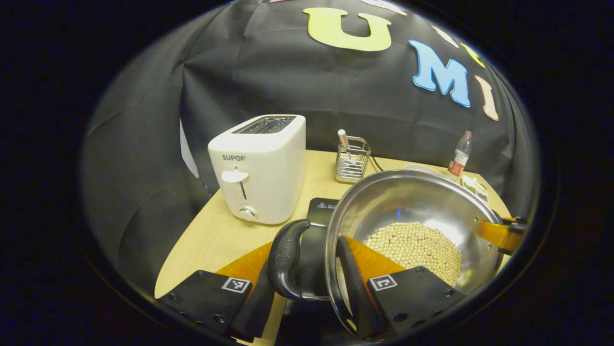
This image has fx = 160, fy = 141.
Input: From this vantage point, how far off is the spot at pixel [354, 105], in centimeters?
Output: 46.0
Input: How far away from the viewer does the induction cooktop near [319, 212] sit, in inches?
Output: 9.5
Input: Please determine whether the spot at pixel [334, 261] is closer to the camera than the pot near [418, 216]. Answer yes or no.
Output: yes
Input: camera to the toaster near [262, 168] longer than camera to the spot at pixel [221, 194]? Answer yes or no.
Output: no
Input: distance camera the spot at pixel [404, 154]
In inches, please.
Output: 21.4
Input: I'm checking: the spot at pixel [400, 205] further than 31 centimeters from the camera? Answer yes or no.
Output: no
